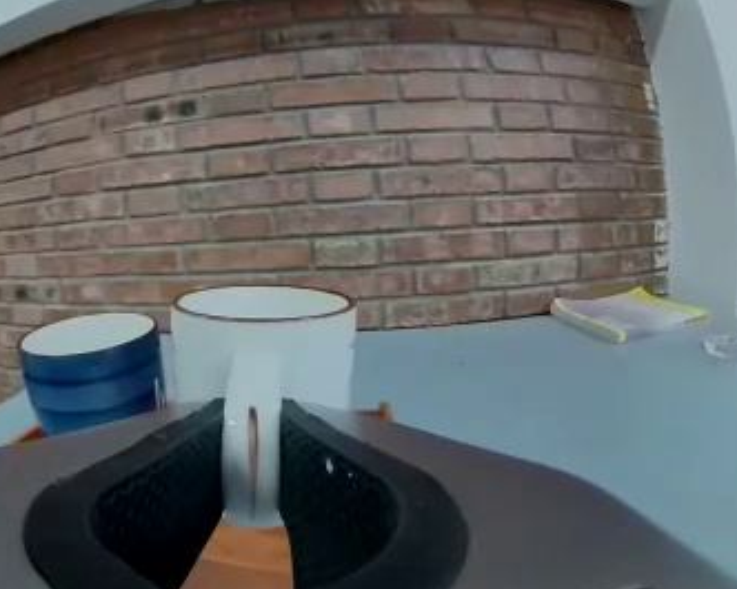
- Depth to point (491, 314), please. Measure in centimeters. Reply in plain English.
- About 66.0 cm.
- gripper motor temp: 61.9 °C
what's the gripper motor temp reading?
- The gripper motor is at 61.9 °C.
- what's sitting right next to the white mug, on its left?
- A blue cup is next to it on the left.
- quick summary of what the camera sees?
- A gripper is at the handle of a white mug, with a blue cup beside it and a brick wall behind a pale blue surface.
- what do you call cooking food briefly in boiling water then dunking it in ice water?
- Blanching
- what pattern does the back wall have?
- Reddish bricks with mortar lines
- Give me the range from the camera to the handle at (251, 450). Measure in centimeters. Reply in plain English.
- Its depth is about 9.8 cm.
